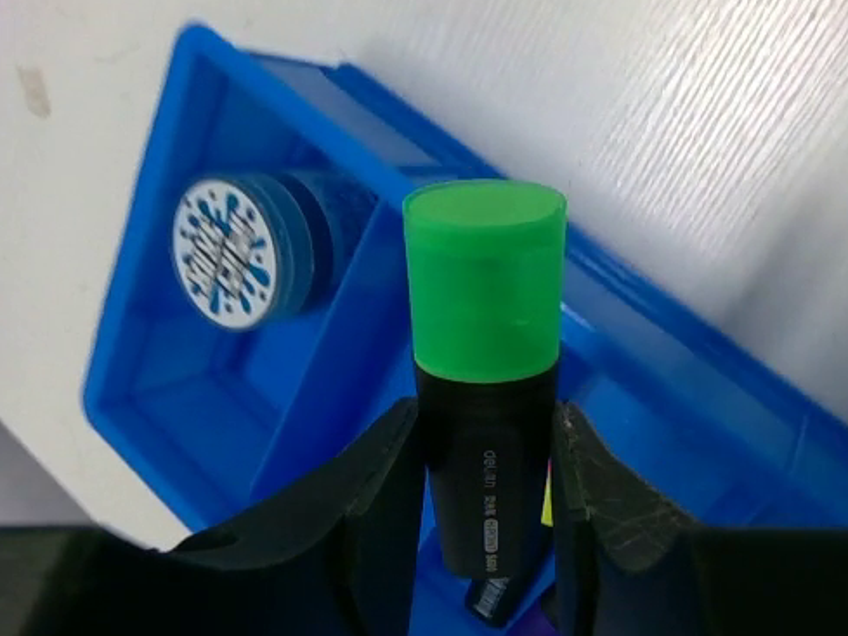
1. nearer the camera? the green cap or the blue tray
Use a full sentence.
Of the green cap and the blue tray, the shallower in depth is the green cap.
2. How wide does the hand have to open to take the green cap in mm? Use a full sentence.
Measured across, the green cap comes to 27 millimeters.
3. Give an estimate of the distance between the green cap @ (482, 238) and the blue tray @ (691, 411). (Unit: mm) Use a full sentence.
A string stretched from the green cap @ (482, 238) to the blue tray @ (691, 411) would measure 103 millimeters.
